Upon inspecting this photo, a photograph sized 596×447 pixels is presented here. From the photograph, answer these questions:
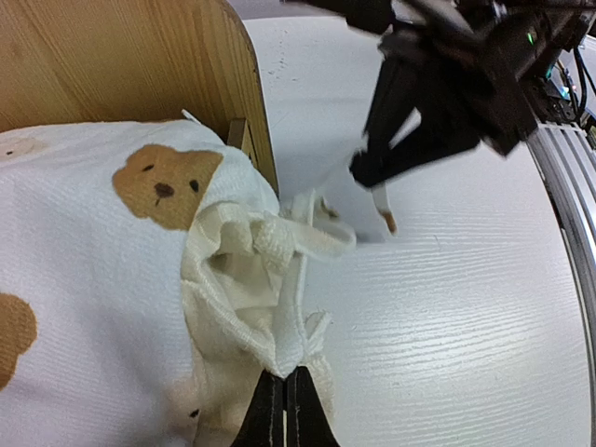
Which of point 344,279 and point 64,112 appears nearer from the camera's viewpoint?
point 64,112

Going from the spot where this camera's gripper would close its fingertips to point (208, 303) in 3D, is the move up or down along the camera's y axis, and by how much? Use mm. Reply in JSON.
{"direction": "up", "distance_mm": 29}

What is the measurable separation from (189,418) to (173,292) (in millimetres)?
46

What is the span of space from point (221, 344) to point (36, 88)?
0.612ft

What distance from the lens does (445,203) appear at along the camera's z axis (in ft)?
0.858

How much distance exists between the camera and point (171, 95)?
164mm

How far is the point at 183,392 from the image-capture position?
0.086 meters

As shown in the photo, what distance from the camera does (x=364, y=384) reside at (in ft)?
0.652

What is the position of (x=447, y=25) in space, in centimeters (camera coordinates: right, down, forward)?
(8.0, -9.7, 12.6)

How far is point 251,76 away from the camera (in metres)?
0.157

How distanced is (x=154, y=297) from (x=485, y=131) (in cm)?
17.3

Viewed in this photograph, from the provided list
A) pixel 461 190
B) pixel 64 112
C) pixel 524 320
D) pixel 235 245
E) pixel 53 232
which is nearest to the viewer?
pixel 53 232

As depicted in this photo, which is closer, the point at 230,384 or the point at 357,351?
the point at 230,384

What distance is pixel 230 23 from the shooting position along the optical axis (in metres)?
0.127

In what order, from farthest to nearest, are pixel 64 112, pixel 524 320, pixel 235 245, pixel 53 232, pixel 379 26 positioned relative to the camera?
pixel 524 320
pixel 64 112
pixel 379 26
pixel 235 245
pixel 53 232

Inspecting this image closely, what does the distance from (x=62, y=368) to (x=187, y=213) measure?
0.060 m

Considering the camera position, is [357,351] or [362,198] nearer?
[357,351]

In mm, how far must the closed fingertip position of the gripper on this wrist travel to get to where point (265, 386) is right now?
17

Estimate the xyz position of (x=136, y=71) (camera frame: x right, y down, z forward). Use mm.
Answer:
(-83, -79, 146)

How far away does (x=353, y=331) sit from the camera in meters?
0.218

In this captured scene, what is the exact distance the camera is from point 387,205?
0.264 metres

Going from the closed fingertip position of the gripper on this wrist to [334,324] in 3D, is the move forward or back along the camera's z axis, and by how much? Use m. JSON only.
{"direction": "forward", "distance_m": 0.128}

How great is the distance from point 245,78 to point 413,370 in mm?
221

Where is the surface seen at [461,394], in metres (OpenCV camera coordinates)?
(0.128, 0.131, 0.186)

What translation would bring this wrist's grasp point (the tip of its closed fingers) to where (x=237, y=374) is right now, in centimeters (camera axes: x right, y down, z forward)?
(-1.5, -0.4, -0.4)

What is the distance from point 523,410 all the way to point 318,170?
0.277 metres

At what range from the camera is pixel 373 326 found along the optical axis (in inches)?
8.59
